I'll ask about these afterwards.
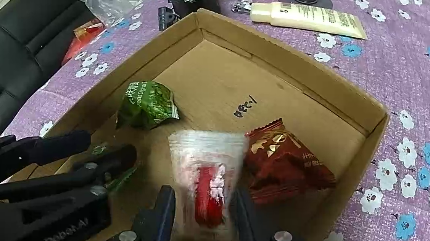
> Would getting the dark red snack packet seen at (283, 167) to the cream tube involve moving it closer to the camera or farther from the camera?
farther
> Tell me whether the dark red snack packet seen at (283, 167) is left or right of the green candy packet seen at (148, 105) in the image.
right
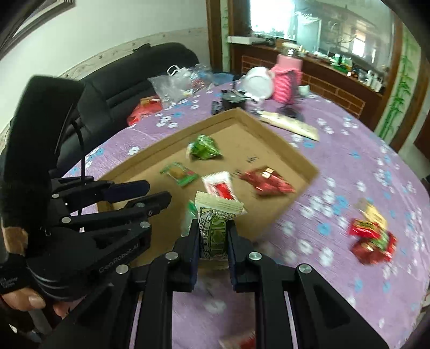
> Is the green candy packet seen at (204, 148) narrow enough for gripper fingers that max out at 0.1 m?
yep
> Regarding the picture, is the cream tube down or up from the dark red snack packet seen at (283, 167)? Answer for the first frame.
up
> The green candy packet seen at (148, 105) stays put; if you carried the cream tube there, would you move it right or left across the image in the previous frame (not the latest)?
left
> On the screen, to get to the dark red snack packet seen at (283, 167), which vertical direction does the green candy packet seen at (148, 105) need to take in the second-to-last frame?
down
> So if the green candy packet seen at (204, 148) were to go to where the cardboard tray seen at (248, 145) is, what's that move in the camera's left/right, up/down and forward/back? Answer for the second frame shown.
0.079 m right, 0.012 m up, 0.033 m forward
